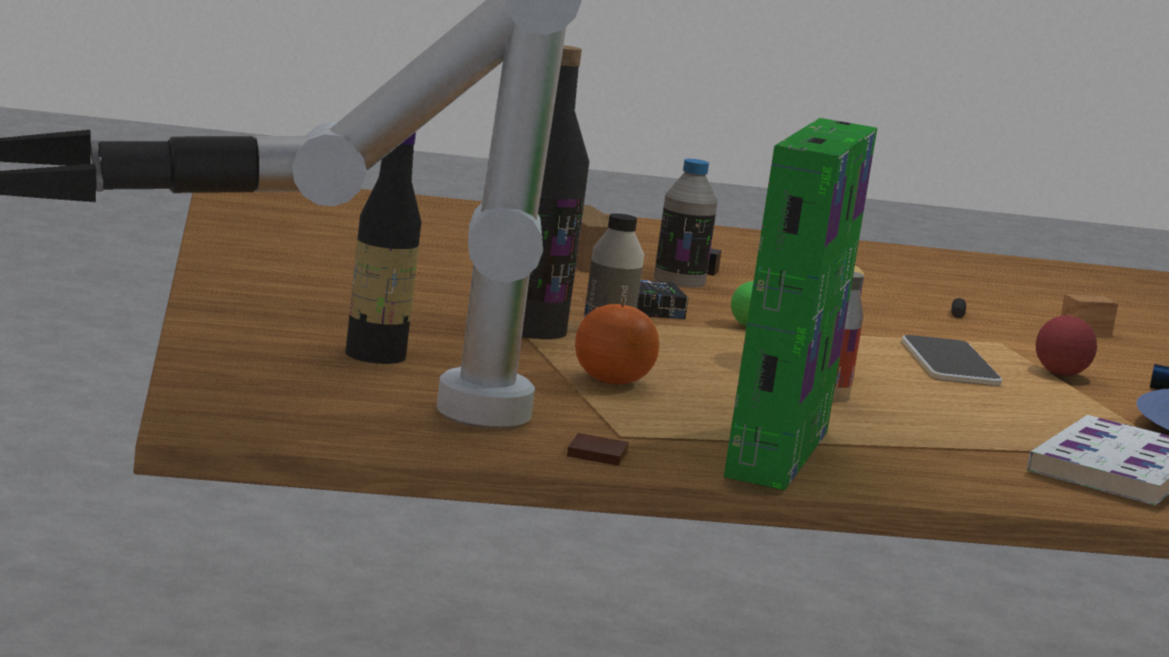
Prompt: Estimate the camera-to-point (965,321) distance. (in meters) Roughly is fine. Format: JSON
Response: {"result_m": 2.7}

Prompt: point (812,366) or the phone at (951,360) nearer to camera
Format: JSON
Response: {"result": "point (812,366)"}

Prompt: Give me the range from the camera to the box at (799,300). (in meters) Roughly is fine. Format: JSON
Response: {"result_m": 1.9}

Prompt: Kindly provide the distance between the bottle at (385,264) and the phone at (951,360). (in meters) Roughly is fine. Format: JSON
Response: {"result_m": 0.7}

